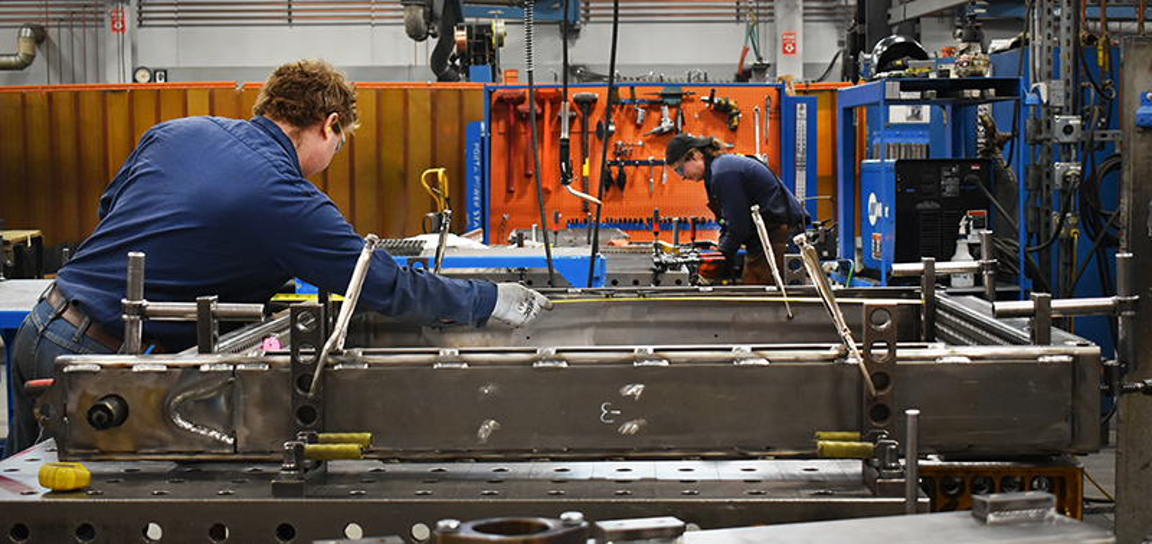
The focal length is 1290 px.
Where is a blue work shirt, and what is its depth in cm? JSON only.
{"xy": [238, 233], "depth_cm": 238.8}
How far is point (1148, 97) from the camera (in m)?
3.324
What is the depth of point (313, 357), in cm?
198.2
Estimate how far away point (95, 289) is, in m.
2.545
